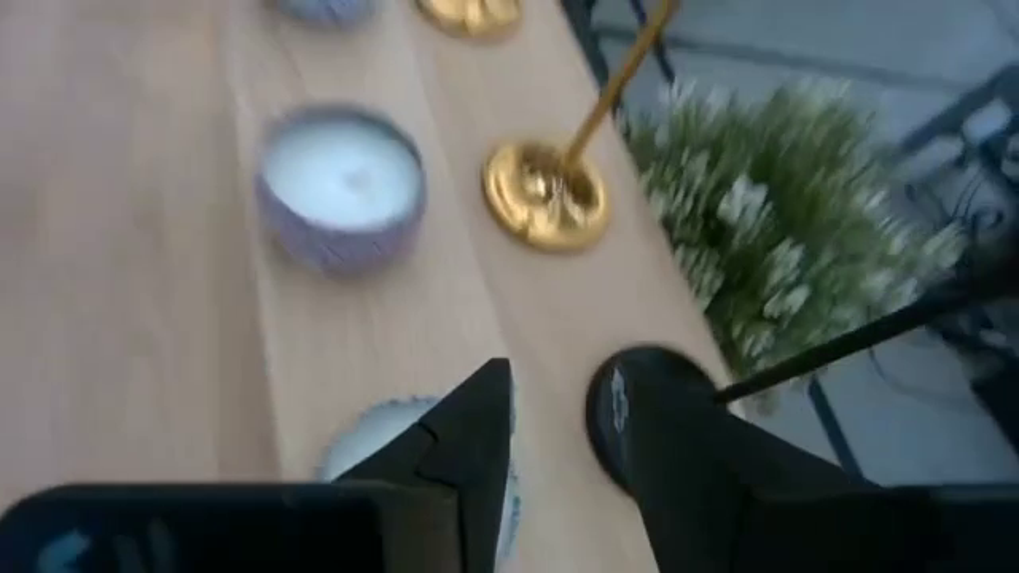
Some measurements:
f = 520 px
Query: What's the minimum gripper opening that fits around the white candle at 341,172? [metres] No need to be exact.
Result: around 0.06 metres
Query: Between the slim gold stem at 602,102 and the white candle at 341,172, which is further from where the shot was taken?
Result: the slim gold stem
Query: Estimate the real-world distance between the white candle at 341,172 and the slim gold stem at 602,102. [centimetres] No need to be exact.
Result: around 11 centimetres
